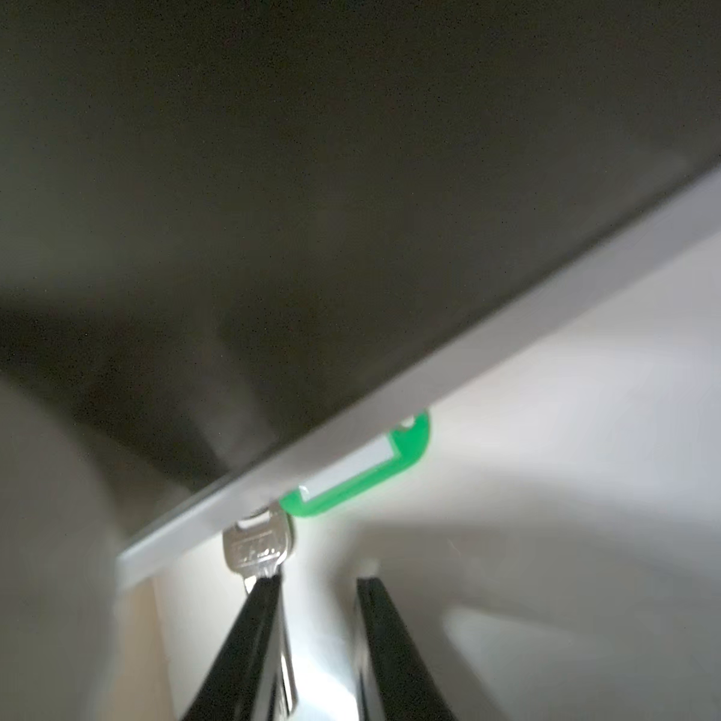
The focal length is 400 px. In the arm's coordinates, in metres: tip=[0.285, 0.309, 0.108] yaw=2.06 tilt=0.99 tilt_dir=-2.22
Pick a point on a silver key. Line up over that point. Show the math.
Silver key: pixel (256, 542)
Where the gripper would land: (372, 586)
Error right in the image ≈ -0.034 m
Error up in the image ≈ 0.010 m
Image right, in the arm's axes = (cos(yaw), sin(yaw)) = (cos(2.06), sin(2.06)) = (-0.470, 0.883)
Image up, in the arm's axes = (-sin(yaw), cos(yaw)) = (-0.883, -0.470)
Move = error right × image right + error up × image up = -0.034 × (-0.470, 0.883) + 0.010 × (-0.883, -0.470) = (0.007, -0.035) m
New position = tip + move = (0.285, 0.309) + (0.007, -0.035) = (0.292, 0.274) m
Distance to move = √(0.007² + (-0.035)²) = 0.036 m
Lined up before moving (within 0.02 m)? 0.036 ≥ 0.02, so no
